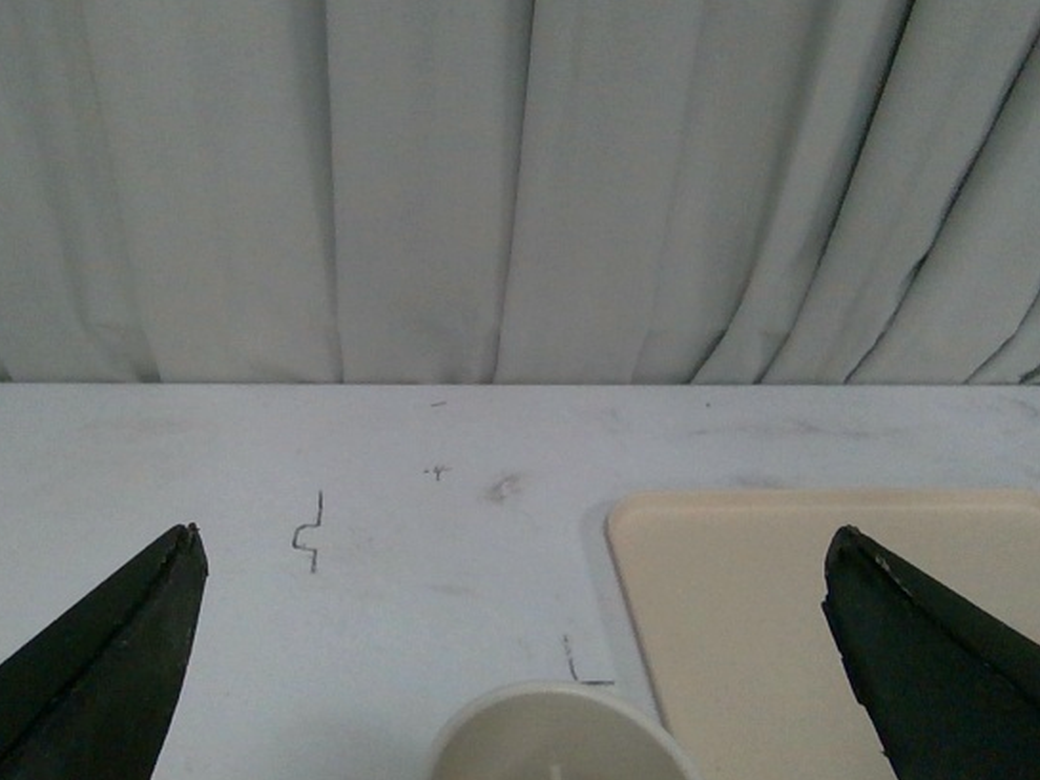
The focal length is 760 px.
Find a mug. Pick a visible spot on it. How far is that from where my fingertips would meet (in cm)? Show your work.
Where the fingertips would meet: at (497, 532), depth ≈ 10.2 cm
Mug: at (539, 750), depth ≈ 29.2 cm
Forward = object depth - fingertip depth = 29.2 - 10.2 = 19.0 cm
Right of the fingertips ≈ 3.3 cm
Down from the fingertips ≈ 12.5 cm
Straight-line distance = sqrt(forward^2 + right^2 + down^2) = sqrt(19.0^2 + 3.3^2 + 12.5^2) = 23.0 cm
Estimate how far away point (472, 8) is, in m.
0.432
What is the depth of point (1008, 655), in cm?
7.5
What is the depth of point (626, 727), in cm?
27.6
